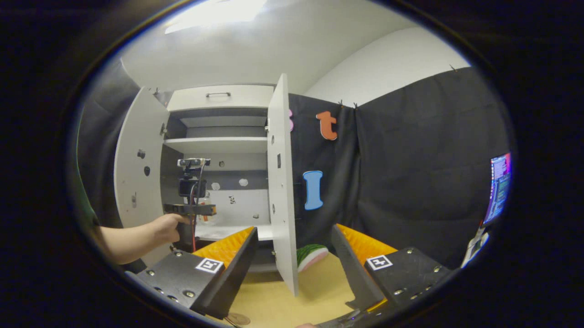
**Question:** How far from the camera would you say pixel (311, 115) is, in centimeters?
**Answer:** 113.3

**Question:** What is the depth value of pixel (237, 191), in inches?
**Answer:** 31.0

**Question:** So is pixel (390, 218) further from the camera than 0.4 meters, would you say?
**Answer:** yep

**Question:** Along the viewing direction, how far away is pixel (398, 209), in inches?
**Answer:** 33.4

